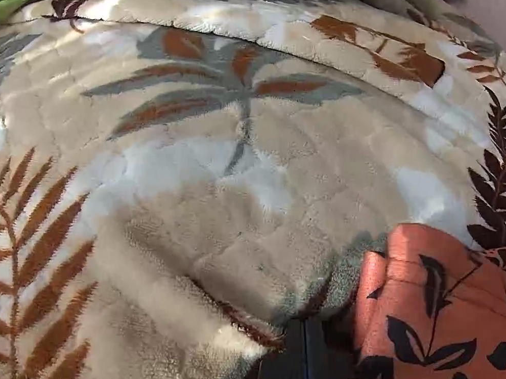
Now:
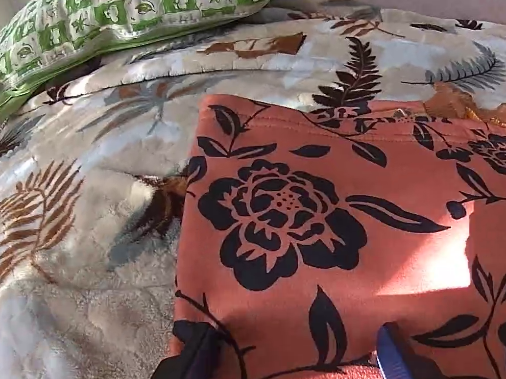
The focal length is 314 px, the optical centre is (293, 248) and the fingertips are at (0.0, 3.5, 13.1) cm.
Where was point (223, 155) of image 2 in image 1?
[419, 361]
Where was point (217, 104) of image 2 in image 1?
[432, 256]
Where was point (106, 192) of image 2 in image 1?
[152, 313]
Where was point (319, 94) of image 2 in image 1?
[475, 192]
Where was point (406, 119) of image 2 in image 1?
out of view
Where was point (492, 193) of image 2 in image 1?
out of view
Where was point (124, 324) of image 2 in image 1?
out of view
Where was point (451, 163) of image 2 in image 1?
out of view
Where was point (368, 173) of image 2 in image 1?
out of view
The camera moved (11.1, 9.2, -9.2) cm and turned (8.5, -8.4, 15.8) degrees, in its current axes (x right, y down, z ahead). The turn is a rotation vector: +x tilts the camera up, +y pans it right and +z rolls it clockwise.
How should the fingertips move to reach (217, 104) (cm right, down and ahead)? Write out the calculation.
In image 1: (432, 256)
Lens distortion: significant, but it mostly cancels in the depth
With the camera's turn undone = (432, 256) rotated by (-8.5, 8.4, -15.8) degrees = (495, 257)
Disparity in x = 495 - 217 = 278 px
Pixels from centre = 495 - 293 = 202 px
Depth = (focal length * move right - pixels from centre * move ahead) / disparity = (314 * 11.1 - 202 * (-9.2)) / 278 = (3485.4 - (-1858.4)) / 278 = 5343.8 / 278 = 19.2 cm
Right of the camera ≈ -5.2 cm
Down from the camera ≈ -9.7 cm
From the fingertips = (right, down, depth) - fingertips = (-5.2, -9.7, 19.2) - (0.0, 3.5, 13.1) = (-5.2, -13.2, 6.1) cm
Would the fingertips close on that exact spot? no
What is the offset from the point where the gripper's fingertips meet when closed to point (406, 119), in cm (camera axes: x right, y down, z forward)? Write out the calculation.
In image 1: out of view, so can't triangulate
Depth ≈ 21.1 cm
Right of the camera ≈ 8.4 cm
Down from the camera ≈ -9.7 cm
From the fingertips = (right, down, depth) - fingertips = (8.4, -9.7, 21.1) - (0.0, 3.5, 13.1) = (8.4, -13.2, 8.0) cm
Would the fingertips close on that exact spot? no
